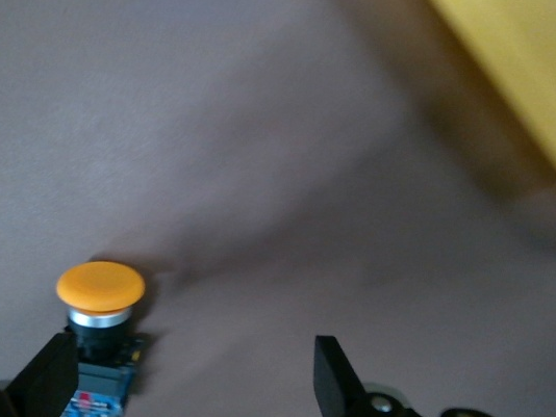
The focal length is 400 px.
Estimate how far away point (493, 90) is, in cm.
18.6
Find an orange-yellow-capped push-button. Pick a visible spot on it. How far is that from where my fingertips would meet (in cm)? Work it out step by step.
Where the fingertips would meet: pixel (199, 343), depth: about 16.4 cm
Orange-yellow-capped push-button: pixel (100, 288), depth: about 19.0 cm
Ahead = object depth - fingertip depth = 19.0 - 16.4 = 2.6 cm
Right of the fingertips: about -4.9 cm
Down from the fingertips: about -1.6 cm
Distance = sqrt(ahead^2 + right^2 + down^2) = sqrt(2.6^2 + (-4.9)^2 + (-1.6)^2) = 5.8 cm
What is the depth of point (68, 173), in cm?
20.2
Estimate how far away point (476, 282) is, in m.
0.20
